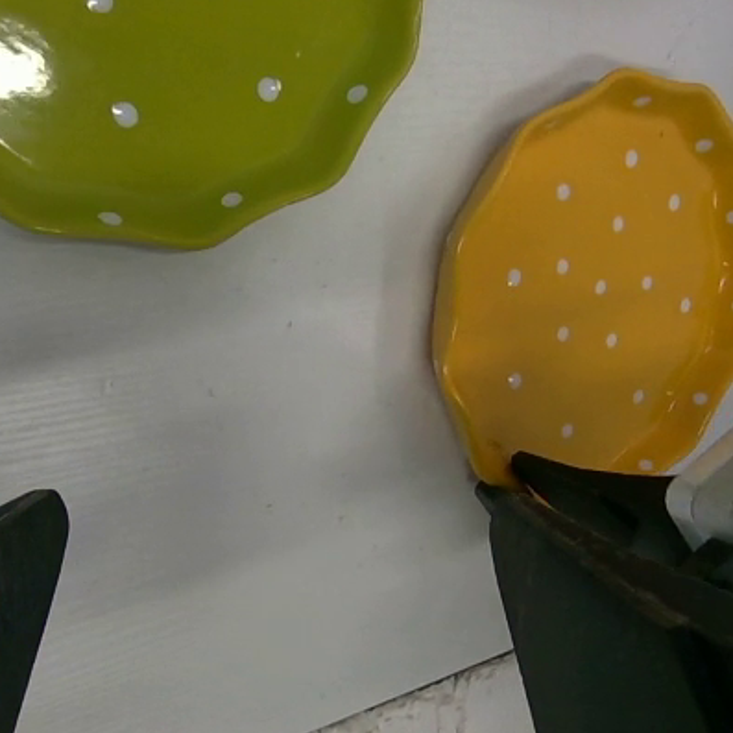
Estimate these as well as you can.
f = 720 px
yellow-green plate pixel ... (91, 80)
